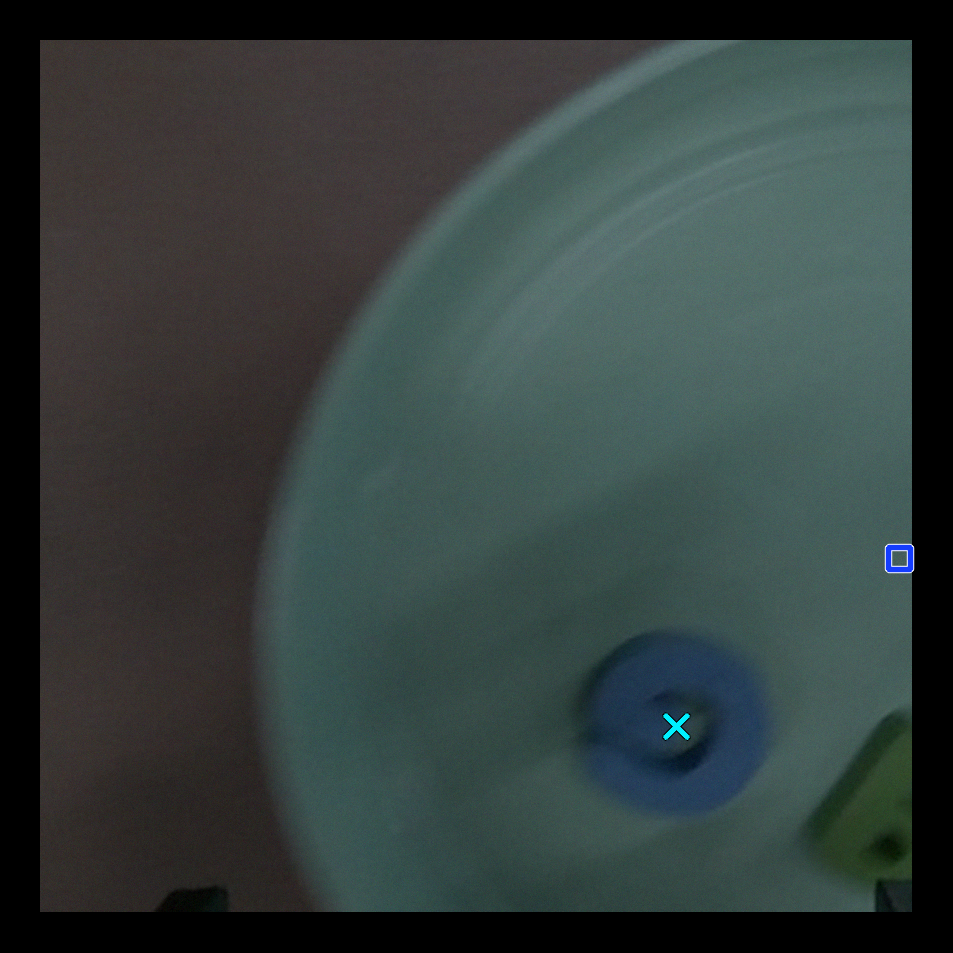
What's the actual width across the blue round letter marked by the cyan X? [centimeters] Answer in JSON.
{"estimate_cm": 3.2}
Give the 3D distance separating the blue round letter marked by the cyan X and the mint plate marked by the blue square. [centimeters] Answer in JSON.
{"estimate_cm": 4.8}
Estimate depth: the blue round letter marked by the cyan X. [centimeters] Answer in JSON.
{"estimate_cm": 18.6}
